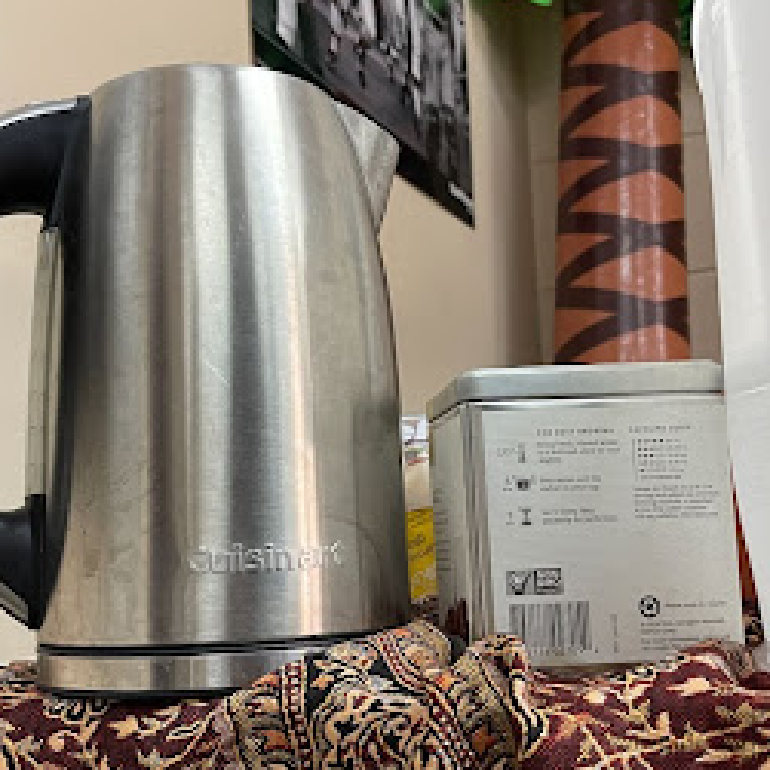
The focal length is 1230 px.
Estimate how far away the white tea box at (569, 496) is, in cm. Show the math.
Edge pixels: (432, 514), (736, 515)
Physical span ≈ 11.6 cm
Span in pixels = √((736 − 432)² + (515 − 514)²) = 304 px
Depth = focal length × physical span / span in pixels = 1230 × 11.6 / 304 = 46.9 cm
